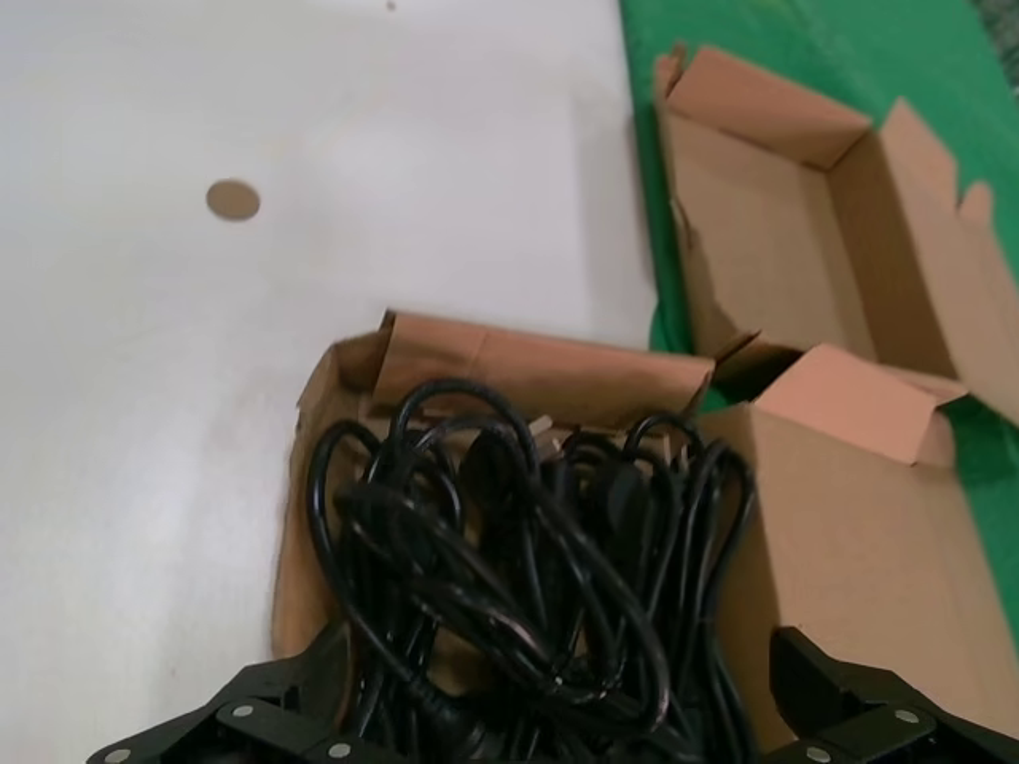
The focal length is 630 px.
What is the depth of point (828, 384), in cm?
35.9
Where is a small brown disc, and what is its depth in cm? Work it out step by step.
Position in the image: (231, 201)
Edges: (206, 200), (260, 200)
Span in the image = 260 - 206 = 54 px
Actual span ≈ 2.6 cm
Distance from the camera = focal length × actual span / span in the image = 630 × 2.6 / 54 = 30.3 cm
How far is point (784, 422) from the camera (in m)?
0.355
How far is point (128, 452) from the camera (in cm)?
25.6
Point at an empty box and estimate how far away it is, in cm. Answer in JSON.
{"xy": [765, 241], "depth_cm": 47.1}
